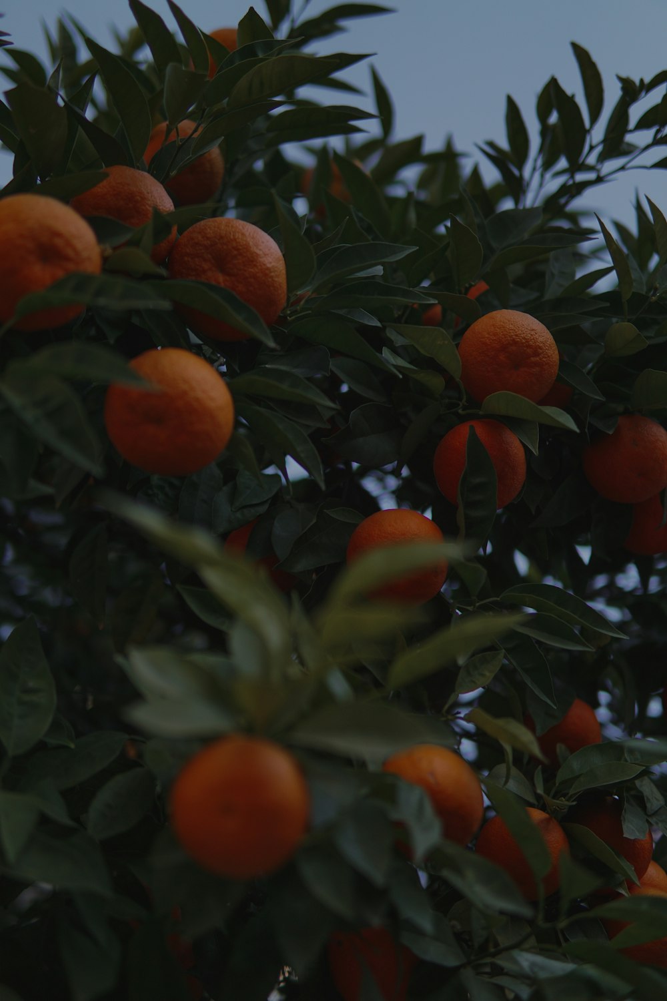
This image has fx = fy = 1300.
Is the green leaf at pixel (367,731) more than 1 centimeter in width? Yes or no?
yes
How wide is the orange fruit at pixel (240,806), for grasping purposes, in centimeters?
Close to 6.7 centimeters.
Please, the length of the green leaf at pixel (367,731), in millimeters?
Roughly 78 millimeters at its longest.
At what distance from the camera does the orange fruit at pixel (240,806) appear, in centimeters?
I'd say 59.7 centimeters.
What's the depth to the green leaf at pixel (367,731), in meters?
The green leaf at pixel (367,731) sits about 0.628 meters away.
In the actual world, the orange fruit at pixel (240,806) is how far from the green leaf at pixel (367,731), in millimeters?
It's about 73 millimeters.
